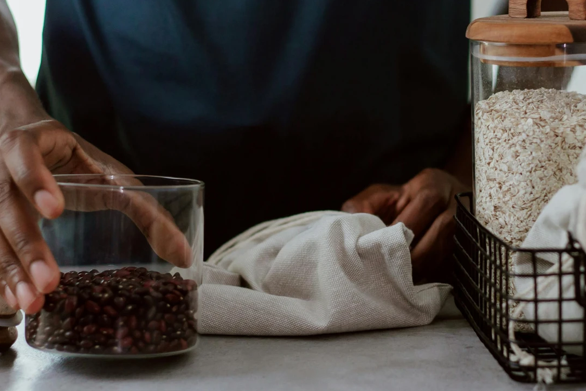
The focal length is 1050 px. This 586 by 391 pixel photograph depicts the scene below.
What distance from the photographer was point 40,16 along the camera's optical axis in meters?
2.39

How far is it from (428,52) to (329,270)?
46 centimetres

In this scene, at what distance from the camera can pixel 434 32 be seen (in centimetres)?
111

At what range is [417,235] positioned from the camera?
2.61ft

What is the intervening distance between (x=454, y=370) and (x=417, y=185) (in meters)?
0.23

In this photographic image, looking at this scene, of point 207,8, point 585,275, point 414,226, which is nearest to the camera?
point 585,275

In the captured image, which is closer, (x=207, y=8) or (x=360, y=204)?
(x=360, y=204)

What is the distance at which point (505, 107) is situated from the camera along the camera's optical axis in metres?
0.66

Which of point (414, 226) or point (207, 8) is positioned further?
point (207, 8)

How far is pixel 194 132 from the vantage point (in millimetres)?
1057

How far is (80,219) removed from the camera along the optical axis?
660mm

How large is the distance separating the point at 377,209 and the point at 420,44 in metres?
0.31

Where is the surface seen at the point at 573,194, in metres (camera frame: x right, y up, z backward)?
(0.15, 0.00, -0.56)

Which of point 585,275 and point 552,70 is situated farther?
point 552,70

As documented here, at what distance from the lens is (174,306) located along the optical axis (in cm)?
64

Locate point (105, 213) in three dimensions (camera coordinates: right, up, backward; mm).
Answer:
(-116, -11, -663)

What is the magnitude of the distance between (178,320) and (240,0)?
46 centimetres

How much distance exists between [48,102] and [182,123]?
0.18 metres

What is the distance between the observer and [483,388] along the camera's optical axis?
1.91 feet

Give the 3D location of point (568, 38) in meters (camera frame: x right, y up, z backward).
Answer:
(0.17, 0.09, -0.61)

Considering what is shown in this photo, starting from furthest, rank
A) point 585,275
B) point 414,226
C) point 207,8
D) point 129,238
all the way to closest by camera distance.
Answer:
point 207,8, point 414,226, point 129,238, point 585,275

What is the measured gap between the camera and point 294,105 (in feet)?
3.42

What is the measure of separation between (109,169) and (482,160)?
25 cm
